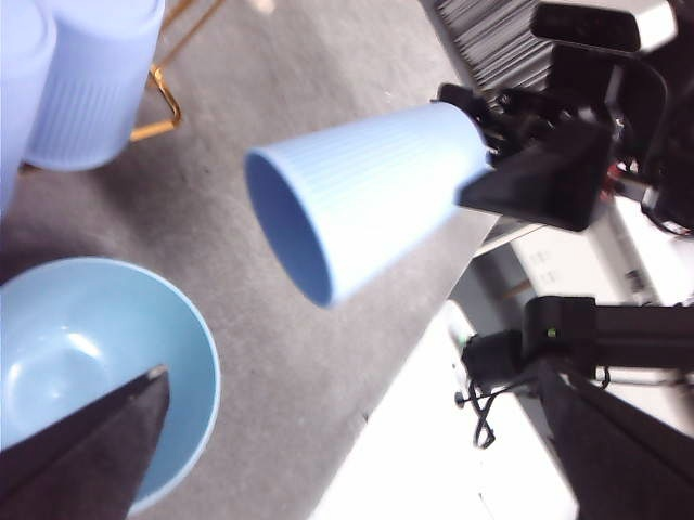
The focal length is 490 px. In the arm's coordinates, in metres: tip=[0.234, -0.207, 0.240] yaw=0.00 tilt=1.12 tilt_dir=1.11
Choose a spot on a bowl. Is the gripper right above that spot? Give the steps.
Bowl: at (76, 369)
Where the gripper would land: (73, 489)
Error right in the picture ≈ -0.020 m
Error up in the picture ≈ 0.056 m
Picture right, in the arm's axes = (cos(yaw), sin(yaw)) = (cos(0.00), sin(0.00)) = (1.000, 0.000)
Picture up, in the arm's axes = (-sin(yaw), cos(yaw)) = (0.000, 1.000)
Move = error right × picture right + error up × picture up = -0.020 × (1.000, 0.000) + 0.056 × (0.000, 1.000) = (-0.020, 0.056) m
Target = tip + move = (0.234, -0.207) + (-0.020, 0.056) = (0.214, -0.151) m
Distance to move = √((-0.020)² + 0.056²) = 0.059 m
Lined up (within 0.02 m)? 0.059 ≥ 0.02, so no
